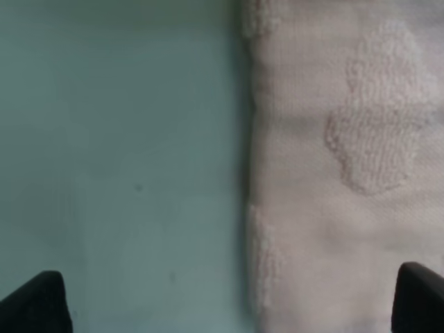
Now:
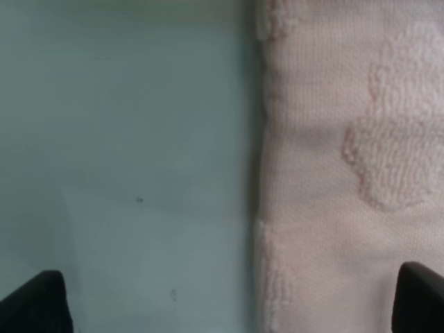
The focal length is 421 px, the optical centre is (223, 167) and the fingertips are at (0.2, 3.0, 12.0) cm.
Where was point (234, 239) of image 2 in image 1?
[227, 224]
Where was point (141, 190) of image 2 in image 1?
[141, 179]
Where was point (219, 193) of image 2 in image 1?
[212, 181]
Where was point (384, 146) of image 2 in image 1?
[363, 133]
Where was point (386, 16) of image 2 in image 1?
[360, 15]
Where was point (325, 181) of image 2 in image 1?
[310, 166]
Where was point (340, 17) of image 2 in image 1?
[319, 16]
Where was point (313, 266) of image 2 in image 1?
[301, 246]
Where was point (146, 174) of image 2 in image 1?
[145, 163]
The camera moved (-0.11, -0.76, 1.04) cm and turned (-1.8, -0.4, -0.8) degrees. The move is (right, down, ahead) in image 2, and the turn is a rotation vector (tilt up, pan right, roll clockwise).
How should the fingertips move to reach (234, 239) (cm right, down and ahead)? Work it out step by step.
Match in image 1: (227, 224)
Lens distortion: small
Without the rotation = (227, 224) rotated by (1.8, 0.4, 0.8) degrees = (229, 211)
Parallax in y = 211 − 239 = -28 px
Pixels from centre = 211 − 167 = 44 px
Depth = (focal length × move down − pixels from centre × move ahead) ÷ parallax = (421 × (-0.76) − 44 × 1.04) ÷ (-28) = (-319.96 − 45.76) ÷ (-28) = -365.72 ÷ (-28) = 13.1 cm
Right of the camera = (x − centre x) × depth ÷ focal length = (234 − 223) × 13.1 ÷ 421 = 0.3 cm
Down from the camera = (y − centre y) × depth ÷ focal length = (239 − 167) × 13.1 ÷ 421 = 2.2 cm
From the fingertips = (right, down, depth) − fingertips = (0.3, 2.2, 13.1) − (0.2, 3.0, 12.0) = (0.1, -0.8, 1.1) cm
If I closed now, would that point be between the fingertips? maybe
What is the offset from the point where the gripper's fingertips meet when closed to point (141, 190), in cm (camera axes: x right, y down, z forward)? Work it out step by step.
Match in image 1: (141, 179)
Lens distortion: small
Without the rotation = (141, 179) rotated by (1.8, 0.4, 0.8) degrees = (144, 165)
Parallax in y = 165 − 190 = -25 px
Pixels from centre = 165 − 167 = -2 px
Depth = (focal length × move down − pixels from centre × move ahead) ÷ parallax = (421 × (-0.76) − (-2) × 1.04) ÷ (-25) = (-319.96 − (-2.08)) ÷ (-25) = -317.88 ÷ (-25) = 12.7 cm
Right of the camera = (x − centre x) × depth ÷ focal length = (141 − 223) × 12.7 ÷ 421 = -2.5 cm
Down from the camera = (y − centre y) × depth ÷ focal length = (190 − 167) × 12.7 ÷ 421 = 0.7 cm
From the fingertips = (right, down, depth) − fingertips = (-2.5, 0.7, 12.7) − (0.2, 3.0, 12.0) = (-2.7, -2.3, 0.7) cm
If I closed now, would that point be between the fingertips? no
